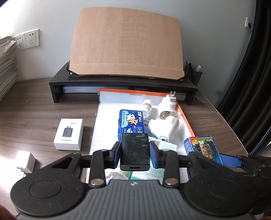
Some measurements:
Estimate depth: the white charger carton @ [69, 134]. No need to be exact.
0.24 meters
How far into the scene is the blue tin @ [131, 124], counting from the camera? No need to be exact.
0.28 meters
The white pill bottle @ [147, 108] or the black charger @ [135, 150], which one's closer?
the black charger
